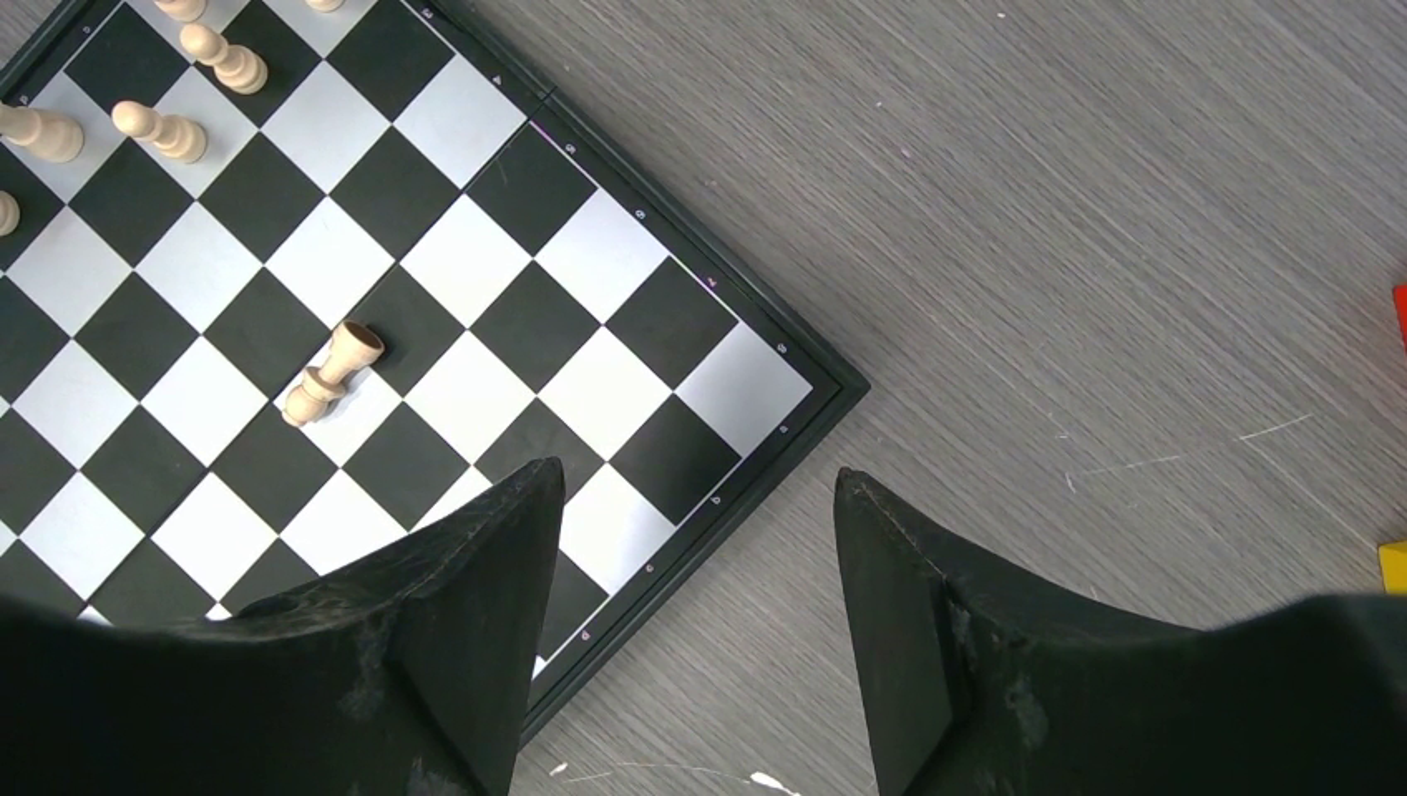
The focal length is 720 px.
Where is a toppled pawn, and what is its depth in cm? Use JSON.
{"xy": [359, 347], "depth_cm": 25.2}
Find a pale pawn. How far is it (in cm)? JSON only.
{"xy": [241, 70], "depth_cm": 25.5}
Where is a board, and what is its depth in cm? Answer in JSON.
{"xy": [407, 198], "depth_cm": 26.4}
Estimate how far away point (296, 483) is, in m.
0.268
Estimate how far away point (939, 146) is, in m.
0.278
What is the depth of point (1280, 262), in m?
0.275
